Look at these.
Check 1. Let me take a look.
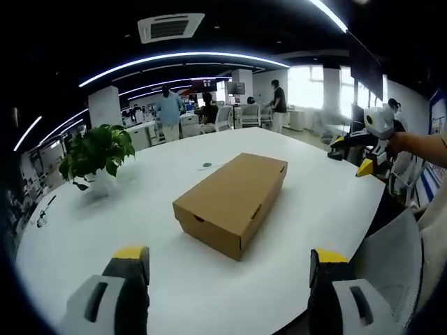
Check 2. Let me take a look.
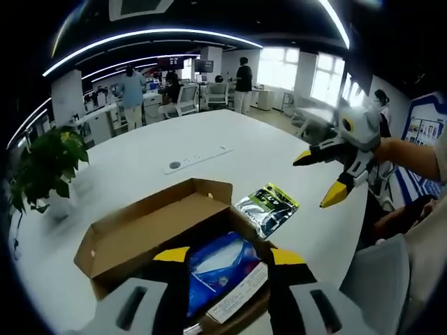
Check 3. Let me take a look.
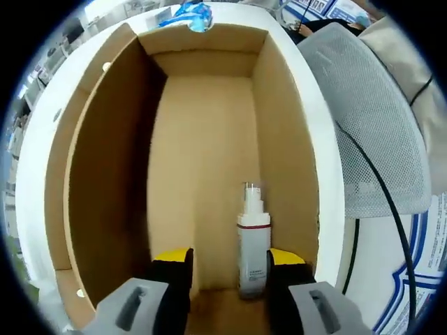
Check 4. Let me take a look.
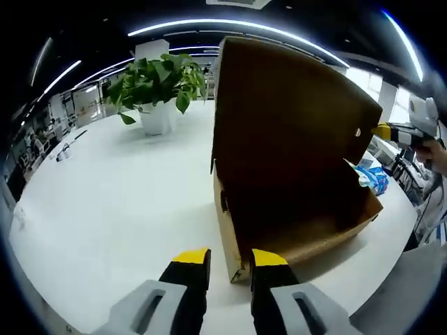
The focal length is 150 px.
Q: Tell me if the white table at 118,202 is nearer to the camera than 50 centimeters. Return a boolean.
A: True
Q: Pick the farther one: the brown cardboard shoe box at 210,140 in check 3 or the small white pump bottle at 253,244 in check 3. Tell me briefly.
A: The brown cardboard shoe box is farther.
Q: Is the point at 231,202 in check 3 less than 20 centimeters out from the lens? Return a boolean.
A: True
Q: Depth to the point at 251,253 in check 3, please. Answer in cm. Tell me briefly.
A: Close to 11.1 centimeters.
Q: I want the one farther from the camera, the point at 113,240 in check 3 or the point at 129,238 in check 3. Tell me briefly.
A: The point at 129,238 in check 3, by depth.
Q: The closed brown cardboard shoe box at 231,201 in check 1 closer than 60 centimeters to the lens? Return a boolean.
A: True
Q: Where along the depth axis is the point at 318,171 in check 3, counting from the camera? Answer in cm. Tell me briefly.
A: It's about 17.5 centimeters away.
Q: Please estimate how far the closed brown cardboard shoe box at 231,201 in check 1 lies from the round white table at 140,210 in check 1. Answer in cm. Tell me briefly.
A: The distance is about 30.9 centimeters.
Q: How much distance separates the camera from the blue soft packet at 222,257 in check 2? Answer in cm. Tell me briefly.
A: It's roughly 21.9 centimeters from the lens.
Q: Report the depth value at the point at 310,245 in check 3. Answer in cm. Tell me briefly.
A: 7.4 centimeters from the camera.
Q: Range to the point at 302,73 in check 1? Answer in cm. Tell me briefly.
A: Approximately 352.2 centimeters.
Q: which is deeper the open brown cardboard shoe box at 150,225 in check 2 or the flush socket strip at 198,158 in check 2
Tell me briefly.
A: My answer is the flush socket strip.
